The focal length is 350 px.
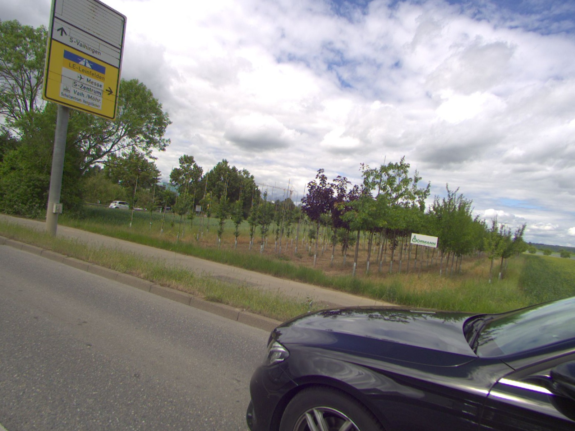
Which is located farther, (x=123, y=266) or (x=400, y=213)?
(x=400, y=213)

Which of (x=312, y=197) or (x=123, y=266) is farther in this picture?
(x=312, y=197)

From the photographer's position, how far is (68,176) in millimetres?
27525

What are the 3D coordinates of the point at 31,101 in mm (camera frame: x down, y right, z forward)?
(-7651, -17905, 25229)

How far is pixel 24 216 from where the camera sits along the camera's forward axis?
76.6 feet

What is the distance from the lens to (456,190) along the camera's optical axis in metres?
19.6

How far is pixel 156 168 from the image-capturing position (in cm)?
5262

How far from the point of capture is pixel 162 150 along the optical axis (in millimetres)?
32750

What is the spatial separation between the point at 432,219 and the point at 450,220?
3030 millimetres

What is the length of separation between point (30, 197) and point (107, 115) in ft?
52.3

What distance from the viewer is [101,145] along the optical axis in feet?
94.2

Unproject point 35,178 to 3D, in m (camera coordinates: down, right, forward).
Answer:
(-2.34, -16.57, 23.63)

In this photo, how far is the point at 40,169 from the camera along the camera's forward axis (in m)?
25.5

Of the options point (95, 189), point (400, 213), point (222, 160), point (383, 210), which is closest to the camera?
point (383, 210)

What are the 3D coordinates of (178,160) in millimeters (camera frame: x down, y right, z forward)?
(-8911, -18325, 60038)

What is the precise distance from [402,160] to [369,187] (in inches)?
219

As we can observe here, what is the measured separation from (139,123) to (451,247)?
22723 millimetres

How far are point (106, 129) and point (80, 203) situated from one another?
22.4 ft

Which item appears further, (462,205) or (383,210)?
(462,205)

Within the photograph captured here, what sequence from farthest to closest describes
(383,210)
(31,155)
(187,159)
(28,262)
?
(187,159), (31,155), (383,210), (28,262)

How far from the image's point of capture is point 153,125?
30.2 m

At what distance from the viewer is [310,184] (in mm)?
18278

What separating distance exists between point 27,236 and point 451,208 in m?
18.8
